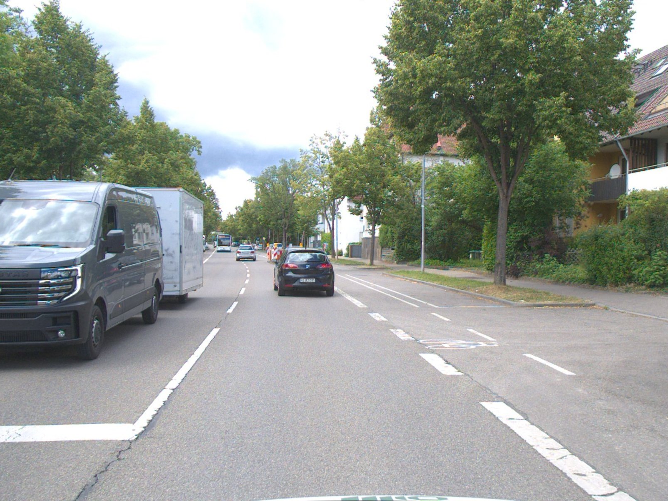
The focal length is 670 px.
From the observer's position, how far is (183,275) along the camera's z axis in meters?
16.4

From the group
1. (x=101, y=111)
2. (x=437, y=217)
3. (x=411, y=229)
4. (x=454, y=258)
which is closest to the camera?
(x=101, y=111)

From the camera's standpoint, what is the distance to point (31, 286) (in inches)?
347

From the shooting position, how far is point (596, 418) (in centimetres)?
598

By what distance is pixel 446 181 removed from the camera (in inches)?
1211

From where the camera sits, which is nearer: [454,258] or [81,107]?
[81,107]

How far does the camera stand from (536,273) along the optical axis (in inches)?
1054

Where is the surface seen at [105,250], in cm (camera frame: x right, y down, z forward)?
(-319, 0, 957)

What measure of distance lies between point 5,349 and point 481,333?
7.61 m

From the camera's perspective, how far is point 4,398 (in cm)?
702

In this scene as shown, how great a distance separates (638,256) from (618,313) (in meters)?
4.79

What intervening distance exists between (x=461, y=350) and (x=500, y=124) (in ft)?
35.5

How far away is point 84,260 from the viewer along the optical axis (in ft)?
29.6

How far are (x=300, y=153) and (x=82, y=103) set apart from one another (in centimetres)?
3169

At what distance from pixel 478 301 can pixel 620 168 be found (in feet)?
68.4

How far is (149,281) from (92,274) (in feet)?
11.0

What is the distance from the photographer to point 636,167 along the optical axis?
1309 inches

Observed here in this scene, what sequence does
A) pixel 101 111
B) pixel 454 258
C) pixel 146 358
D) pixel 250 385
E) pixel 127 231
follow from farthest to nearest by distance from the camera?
pixel 454 258 → pixel 101 111 → pixel 127 231 → pixel 146 358 → pixel 250 385

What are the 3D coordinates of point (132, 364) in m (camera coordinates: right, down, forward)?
(-2.65, 1.43, 9.02)

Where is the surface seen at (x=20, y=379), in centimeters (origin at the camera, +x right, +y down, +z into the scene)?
(-367, 144, 804)

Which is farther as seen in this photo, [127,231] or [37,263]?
[127,231]

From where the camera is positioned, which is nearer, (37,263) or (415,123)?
(37,263)

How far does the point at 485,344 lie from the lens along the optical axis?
424 inches
